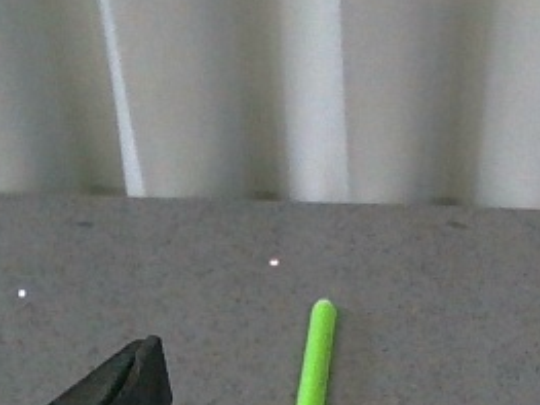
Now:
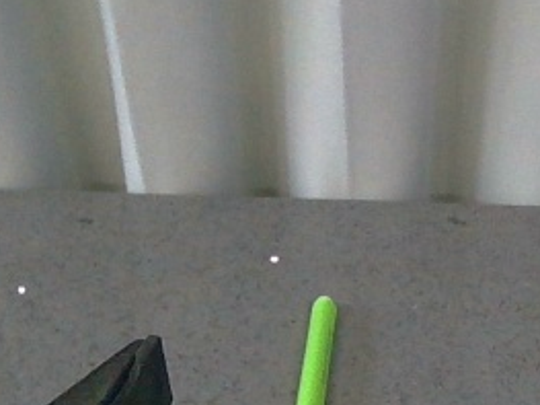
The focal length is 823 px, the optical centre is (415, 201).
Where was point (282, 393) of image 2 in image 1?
[281, 396]
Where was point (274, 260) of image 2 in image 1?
[273, 263]
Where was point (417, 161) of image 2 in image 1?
[417, 164]
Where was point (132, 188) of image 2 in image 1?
[132, 191]
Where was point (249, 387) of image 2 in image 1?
[248, 390]
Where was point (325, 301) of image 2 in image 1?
[324, 304]
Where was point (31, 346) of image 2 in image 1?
[31, 349]
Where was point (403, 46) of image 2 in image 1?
[402, 49]
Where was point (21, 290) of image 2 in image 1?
[21, 294]
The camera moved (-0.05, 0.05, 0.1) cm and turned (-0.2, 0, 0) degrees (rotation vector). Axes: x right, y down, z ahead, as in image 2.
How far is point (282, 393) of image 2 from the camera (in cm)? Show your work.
Same point in image 1: (281, 396)
Lens distortion: small
With the camera's turn undone = (281, 396) rotated by (0.2, 0, 0) degrees = (281, 393)
Shift in x = 281 − 282 = -1 px, too small to triangulate
Estimated depth ≈ 46.2 cm
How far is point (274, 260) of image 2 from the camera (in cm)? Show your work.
Same point in image 1: (273, 263)
Lens distortion: small
With the camera's turn undone = (273, 263) rotated by (0.2, 0, 0) degrees = (273, 260)
Shift in x = 273 − 274 = -1 px, too small to triangulate
Estimated depth ≈ 57.6 cm
